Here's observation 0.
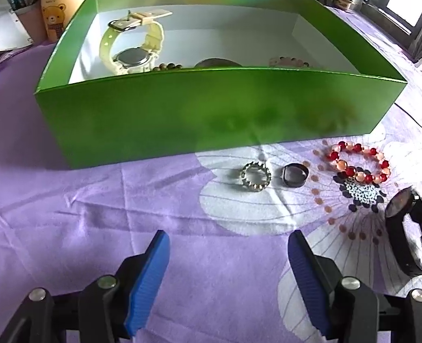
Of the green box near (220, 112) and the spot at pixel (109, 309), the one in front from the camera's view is the spot at pixel (109, 309).
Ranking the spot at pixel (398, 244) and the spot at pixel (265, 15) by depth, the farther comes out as the spot at pixel (265, 15).
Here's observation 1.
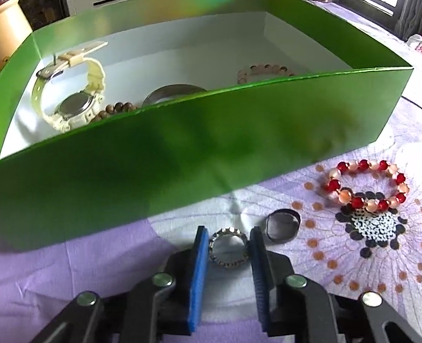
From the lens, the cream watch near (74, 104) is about 18.2 cm away.
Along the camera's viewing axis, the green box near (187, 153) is 10.9 cm out.
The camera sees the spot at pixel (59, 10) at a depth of 122.7 cm.
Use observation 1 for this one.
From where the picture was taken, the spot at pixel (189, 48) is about 26.4 cm away.
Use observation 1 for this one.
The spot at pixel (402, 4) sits 140.3 cm from the camera.
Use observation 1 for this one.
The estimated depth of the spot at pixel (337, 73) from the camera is 9.9 cm.
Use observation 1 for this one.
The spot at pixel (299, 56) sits 23.4 cm from the camera.
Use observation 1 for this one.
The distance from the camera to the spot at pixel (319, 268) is 11.8 cm.
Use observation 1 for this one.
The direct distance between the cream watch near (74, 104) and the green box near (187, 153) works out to 13.7 cm.
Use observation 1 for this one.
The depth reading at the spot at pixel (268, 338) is 9.8 cm.
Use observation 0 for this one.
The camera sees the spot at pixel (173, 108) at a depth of 14.1 cm.
